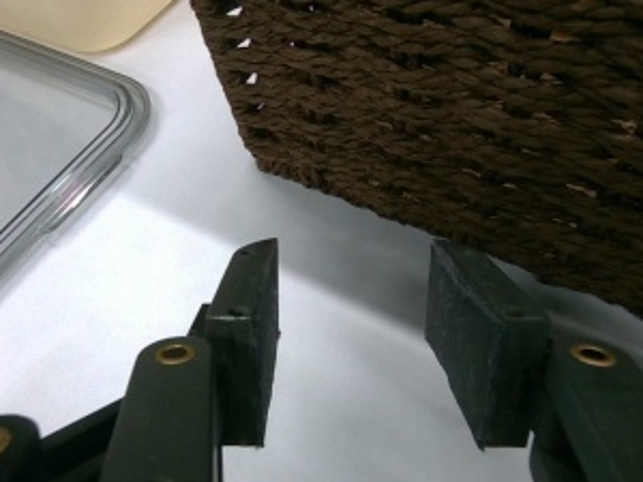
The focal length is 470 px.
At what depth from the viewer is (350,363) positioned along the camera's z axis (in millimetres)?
133

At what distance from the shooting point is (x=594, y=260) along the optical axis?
12.2 cm

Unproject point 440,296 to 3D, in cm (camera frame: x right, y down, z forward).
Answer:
(2.4, 1.1, 9.4)

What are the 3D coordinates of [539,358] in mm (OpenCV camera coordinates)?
(33, 18, 70)

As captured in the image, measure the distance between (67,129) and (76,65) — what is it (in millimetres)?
40

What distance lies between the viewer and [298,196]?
0.549 feet

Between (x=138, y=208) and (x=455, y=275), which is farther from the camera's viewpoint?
(x=138, y=208)

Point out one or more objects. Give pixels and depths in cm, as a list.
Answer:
- dark brown woven basket (526, 108): 10.1 cm

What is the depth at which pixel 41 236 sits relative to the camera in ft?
0.548

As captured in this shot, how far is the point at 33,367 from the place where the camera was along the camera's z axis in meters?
0.140

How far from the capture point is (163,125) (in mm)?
194

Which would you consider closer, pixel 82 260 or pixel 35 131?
pixel 82 260

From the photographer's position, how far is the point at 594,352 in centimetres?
6.8

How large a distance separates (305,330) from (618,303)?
0.088 meters

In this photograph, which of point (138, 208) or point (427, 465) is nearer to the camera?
point (427, 465)

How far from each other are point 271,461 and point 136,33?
0.212 m

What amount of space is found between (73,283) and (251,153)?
0.249ft

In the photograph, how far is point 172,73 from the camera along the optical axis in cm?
21.3
